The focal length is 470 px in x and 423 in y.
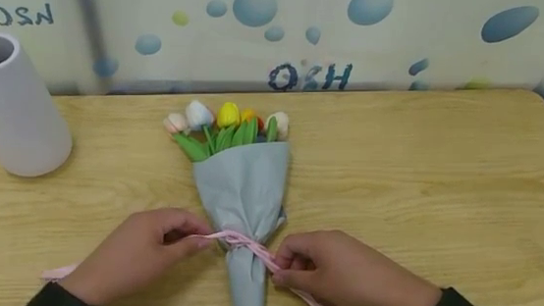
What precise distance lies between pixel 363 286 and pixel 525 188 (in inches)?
13.12

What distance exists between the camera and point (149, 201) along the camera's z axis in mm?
566

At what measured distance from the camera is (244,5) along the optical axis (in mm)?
605

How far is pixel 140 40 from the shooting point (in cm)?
62.9

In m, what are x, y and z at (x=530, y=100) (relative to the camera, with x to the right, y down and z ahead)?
(0.390, -0.093, 0.775)

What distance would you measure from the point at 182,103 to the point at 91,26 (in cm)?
17.7

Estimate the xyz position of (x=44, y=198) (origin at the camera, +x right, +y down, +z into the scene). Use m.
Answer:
(-0.283, 0.064, 0.554)

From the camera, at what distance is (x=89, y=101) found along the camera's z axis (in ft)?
2.179

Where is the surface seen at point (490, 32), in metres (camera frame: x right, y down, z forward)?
(0.281, -0.176, 0.645)

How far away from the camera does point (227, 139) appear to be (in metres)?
0.616

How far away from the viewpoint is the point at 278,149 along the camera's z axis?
589 millimetres

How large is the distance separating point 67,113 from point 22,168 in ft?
0.447

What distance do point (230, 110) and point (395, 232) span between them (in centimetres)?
27.0

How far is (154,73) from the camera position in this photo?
67.6cm

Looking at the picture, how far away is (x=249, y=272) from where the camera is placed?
0.495 metres

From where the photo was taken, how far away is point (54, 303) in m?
0.391
